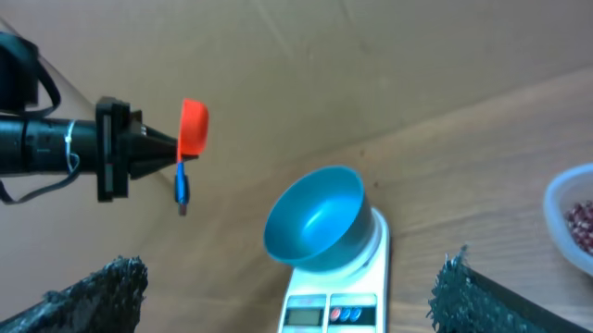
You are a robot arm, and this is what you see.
**Is point 231,200 or point 92,300 the nearer one?**
point 92,300

**Figure out whether point 516,317 or point 86,171 is nearer the camera.**
point 516,317

**is the camera less than 70 centimeters away from point 308,224
Write 1 for yes and 0 for no.**
1

**How far away from the viewer does point 519,186 sit? A rough figure will do.**
about 38 centimeters

**Depth of point 382,126 from the viewer? A rough figure will do.**
about 64 centimeters

